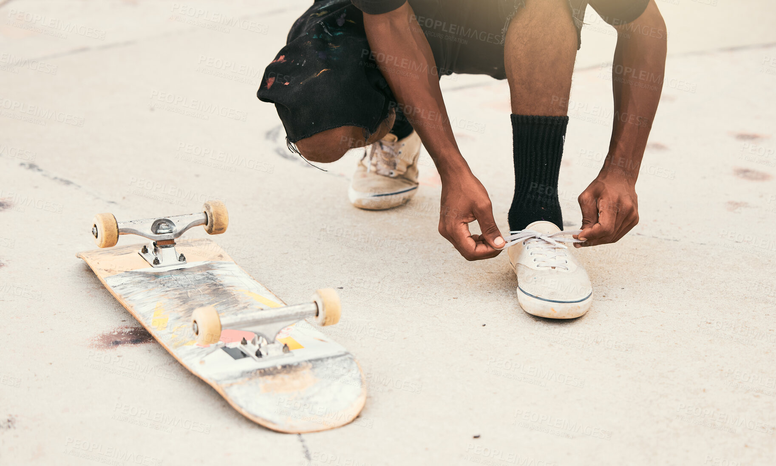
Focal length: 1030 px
**Question:** Depth estimate for the skateboard truck at 264,322, please. Give it in feet.
**Answer:** 4.7 feet

**Question:** Which is nearest the camera out of the skateboard at 230,322 and the white sneaker at 548,272?
**Answer:** the skateboard

**Question:** At what distance from the camera does the black ribbed sock at 537,170 appear (feet)?
**Answer:** 5.7 feet

**Question:** Distance of the spot at 654,312 from the lens (feet)?
**Answer:** 5.5 feet

**Question:** For this photo, is the spot at 92,185 or the spot at 464,284 closer to the camera?
**Answer:** the spot at 464,284

**Question:** What depth does the camera see the spot at 579,321 at (feet)?
**Answer:** 5.4 feet

**Question:** How far is the skateboard at 230,322 to the white sneaker at 548,272 (feet)?
**Answer:** 1.8 feet

